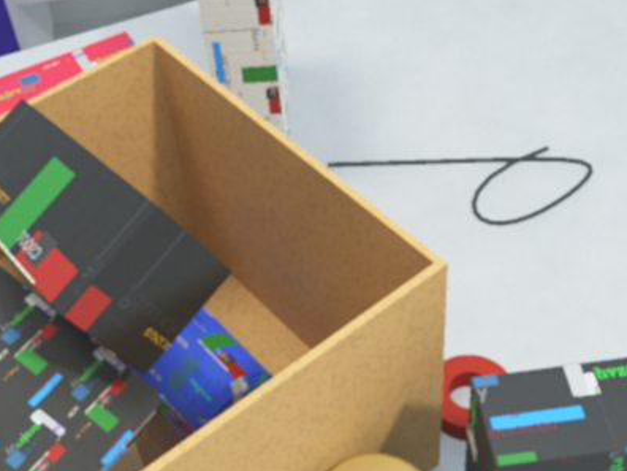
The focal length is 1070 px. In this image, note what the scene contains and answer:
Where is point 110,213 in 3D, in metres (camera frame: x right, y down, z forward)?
(-0.109, -0.012, 0.573)

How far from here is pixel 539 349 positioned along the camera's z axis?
2.746 feet

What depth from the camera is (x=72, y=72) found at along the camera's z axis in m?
1.057

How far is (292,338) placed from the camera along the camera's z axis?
0.855 metres

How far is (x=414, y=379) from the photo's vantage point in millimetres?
669

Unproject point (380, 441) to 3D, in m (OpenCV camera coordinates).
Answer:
(0.043, 0.131, 0.687)

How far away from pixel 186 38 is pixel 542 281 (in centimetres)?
47.9

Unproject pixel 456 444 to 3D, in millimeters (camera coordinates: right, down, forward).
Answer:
(104, 152, 785)

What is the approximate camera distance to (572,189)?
944mm

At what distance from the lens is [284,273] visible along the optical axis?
807 millimetres

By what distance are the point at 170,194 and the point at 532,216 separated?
31.1 cm

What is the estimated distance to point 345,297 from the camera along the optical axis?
739mm

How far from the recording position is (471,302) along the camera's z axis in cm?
87.3

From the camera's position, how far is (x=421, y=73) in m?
1.072
